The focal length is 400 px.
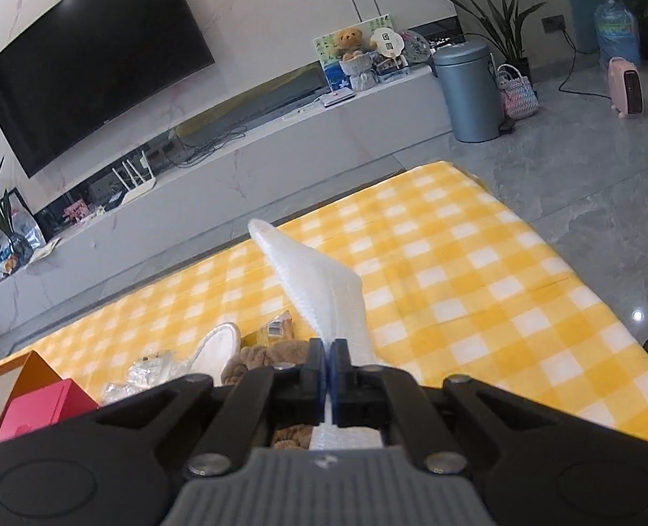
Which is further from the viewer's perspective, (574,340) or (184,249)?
(184,249)

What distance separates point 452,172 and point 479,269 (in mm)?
234

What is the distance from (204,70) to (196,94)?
12.6cm

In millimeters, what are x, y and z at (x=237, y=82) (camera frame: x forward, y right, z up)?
(1726, -407, 844)

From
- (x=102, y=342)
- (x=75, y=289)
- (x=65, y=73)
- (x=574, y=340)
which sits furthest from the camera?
(x=75, y=289)

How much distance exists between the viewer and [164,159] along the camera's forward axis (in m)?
1.864

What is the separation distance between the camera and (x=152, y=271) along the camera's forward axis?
68.25 inches

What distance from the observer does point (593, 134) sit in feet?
4.097

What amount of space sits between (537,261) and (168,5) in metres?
1.754

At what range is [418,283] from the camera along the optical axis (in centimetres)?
41.2

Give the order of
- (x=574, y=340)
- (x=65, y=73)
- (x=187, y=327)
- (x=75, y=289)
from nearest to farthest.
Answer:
(x=574, y=340) < (x=187, y=327) < (x=65, y=73) < (x=75, y=289)

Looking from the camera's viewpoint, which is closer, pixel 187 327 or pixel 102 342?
pixel 187 327

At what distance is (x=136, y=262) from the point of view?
1868 millimetres

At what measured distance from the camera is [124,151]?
5.947 ft

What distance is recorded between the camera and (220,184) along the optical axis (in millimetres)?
1725

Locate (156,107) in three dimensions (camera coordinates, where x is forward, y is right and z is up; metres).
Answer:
(1.726, -0.815, 0.747)

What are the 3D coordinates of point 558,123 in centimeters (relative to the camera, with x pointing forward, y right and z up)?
(141.2, 98.4, 58.1)

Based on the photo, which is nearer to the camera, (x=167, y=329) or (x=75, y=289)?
(x=167, y=329)

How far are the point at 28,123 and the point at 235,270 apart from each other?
5.956ft

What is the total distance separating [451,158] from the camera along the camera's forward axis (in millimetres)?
1505

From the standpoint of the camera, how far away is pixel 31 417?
0.924ft

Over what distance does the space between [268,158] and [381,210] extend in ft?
4.040

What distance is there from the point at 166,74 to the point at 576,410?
185.4 cm
